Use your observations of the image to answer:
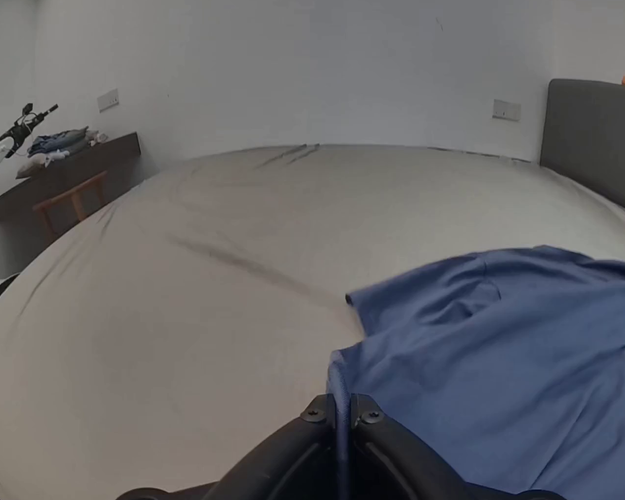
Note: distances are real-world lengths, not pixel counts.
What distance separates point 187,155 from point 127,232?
93.2 cm

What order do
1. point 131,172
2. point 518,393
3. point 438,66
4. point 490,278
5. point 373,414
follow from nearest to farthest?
point 373,414, point 518,393, point 490,278, point 438,66, point 131,172

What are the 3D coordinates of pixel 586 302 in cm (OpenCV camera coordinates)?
(35.0, 5.9, 23.5)

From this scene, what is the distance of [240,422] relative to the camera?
20.2 centimetres

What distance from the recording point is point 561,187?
762 millimetres

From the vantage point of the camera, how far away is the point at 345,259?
16.02 inches

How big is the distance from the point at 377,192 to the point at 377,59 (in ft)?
2.833

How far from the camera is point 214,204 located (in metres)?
0.683

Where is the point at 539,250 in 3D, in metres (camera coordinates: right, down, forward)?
(0.358, -0.008, 0.344)

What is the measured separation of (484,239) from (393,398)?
0.367 meters

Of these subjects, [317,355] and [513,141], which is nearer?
[317,355]

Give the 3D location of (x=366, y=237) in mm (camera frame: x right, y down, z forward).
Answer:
(91, -21, 462)

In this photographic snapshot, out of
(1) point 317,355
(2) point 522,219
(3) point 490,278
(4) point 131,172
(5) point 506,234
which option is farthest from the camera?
(4) point 131,172

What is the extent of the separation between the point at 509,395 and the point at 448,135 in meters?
1.352

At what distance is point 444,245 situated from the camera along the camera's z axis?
0.421 metres

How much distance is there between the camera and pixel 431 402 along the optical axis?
0.186m

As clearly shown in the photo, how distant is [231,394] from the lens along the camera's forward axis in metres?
0.227

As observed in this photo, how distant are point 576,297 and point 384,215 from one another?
372 mm

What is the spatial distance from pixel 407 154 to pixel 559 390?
1.065 metres

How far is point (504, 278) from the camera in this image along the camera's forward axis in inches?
12.22

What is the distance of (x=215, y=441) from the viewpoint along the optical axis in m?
0.186

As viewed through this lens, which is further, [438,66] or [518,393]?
[438,66]

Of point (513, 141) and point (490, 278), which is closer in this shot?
point (490, 278)
